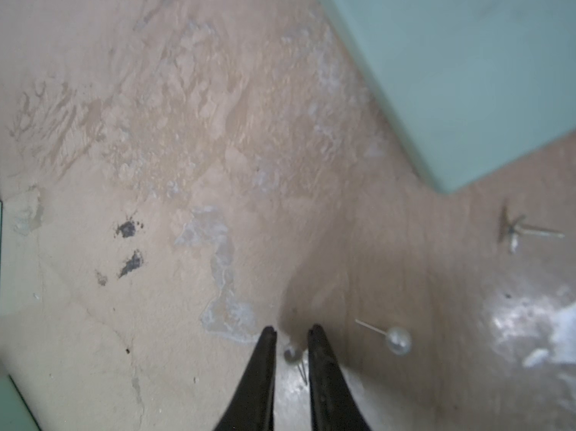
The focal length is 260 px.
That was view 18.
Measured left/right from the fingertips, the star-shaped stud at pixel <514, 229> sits 6.4 cm to the right.
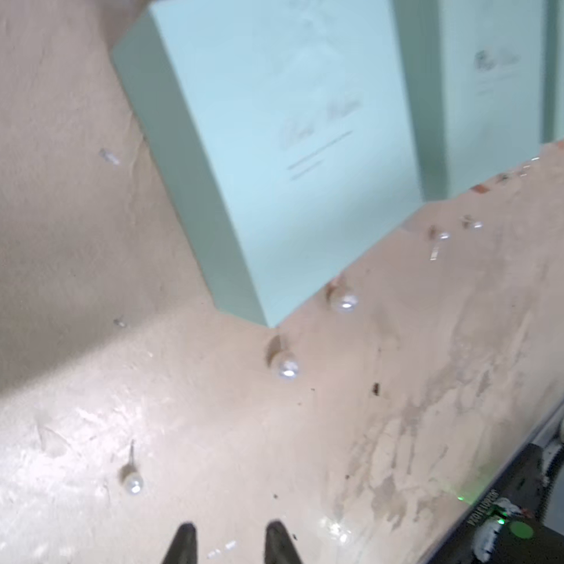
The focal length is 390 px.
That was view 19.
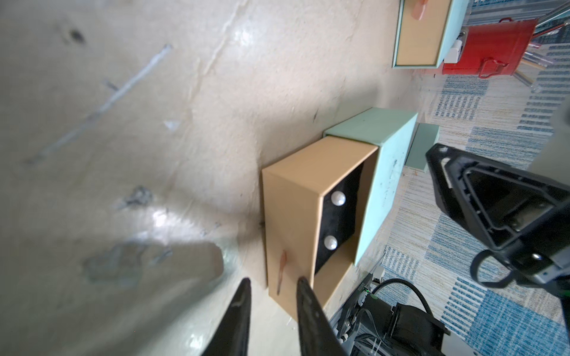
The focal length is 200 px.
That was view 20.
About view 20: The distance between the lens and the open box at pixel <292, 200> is 8.1 cm.
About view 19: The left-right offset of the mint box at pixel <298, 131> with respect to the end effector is 2.0 cm to the right.
